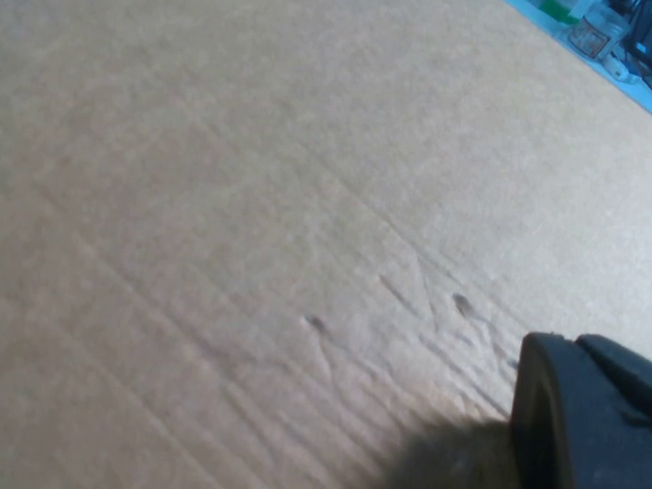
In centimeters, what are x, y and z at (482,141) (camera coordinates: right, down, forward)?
(5.2, -3.4, 21.8)

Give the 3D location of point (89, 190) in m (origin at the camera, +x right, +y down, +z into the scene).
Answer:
(-0.050, -0.011, 0.140)

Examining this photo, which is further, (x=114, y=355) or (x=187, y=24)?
(x=187, y=24)

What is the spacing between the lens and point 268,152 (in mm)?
171

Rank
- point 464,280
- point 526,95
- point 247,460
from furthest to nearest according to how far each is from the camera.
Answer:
point 526,95
point 464,280
point 247,460

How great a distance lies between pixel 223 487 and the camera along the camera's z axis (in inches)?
4.36

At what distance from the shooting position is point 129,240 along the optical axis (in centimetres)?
13.5

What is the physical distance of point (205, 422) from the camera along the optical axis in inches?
4.61

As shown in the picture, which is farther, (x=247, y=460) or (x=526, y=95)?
(x=526, y=95)

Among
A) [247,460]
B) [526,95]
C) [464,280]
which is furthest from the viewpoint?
[526,95]

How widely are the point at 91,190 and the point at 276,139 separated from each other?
0.178ft

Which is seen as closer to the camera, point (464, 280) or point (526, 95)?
point (464, 280)

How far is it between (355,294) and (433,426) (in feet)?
0.112

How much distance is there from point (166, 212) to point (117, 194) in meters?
0.011

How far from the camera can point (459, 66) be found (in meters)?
0.245

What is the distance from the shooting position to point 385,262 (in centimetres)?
16.3

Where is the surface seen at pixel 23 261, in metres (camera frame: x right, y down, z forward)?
(-0.057, 0.003, 0.123)

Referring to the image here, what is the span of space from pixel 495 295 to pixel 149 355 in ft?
0.304

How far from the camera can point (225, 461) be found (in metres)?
0.114

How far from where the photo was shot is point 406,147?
0.650 ft

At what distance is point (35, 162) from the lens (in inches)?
5.48

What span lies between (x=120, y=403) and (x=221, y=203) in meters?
0.055

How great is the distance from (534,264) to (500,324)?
3.0 centimetres
